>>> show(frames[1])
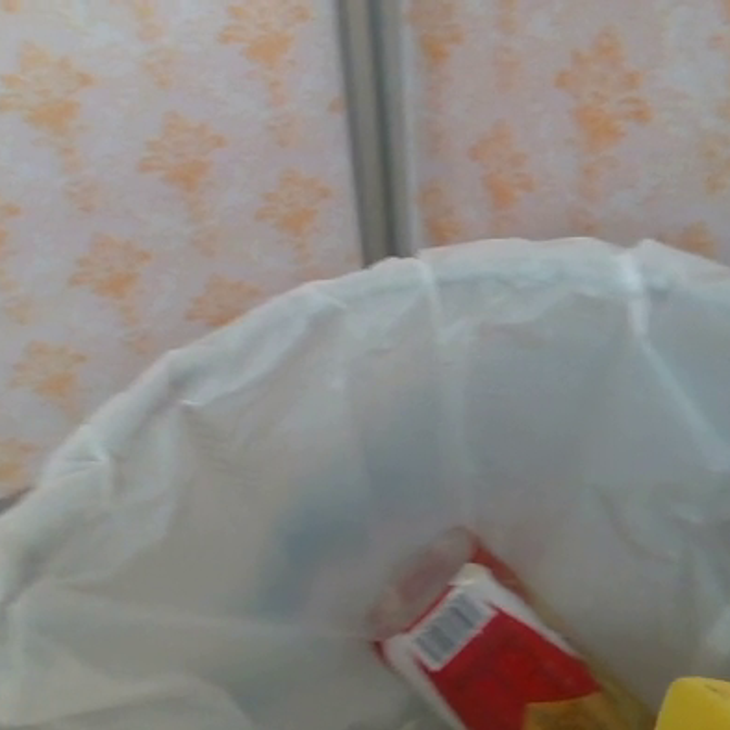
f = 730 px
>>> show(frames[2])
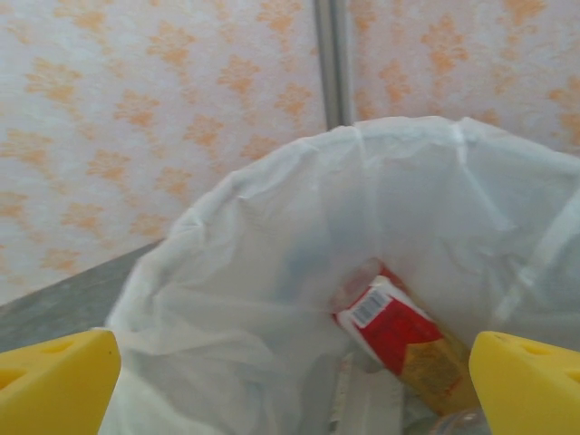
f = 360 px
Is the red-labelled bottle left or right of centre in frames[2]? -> right
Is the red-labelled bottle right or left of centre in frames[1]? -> right
